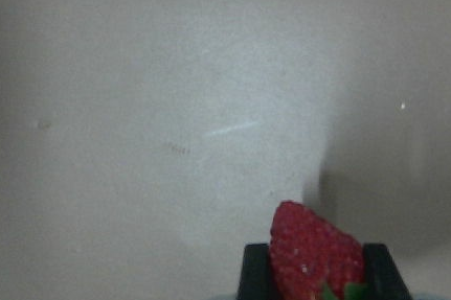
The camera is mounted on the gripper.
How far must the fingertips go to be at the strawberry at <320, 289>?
I'd put it at 0.032 meters.
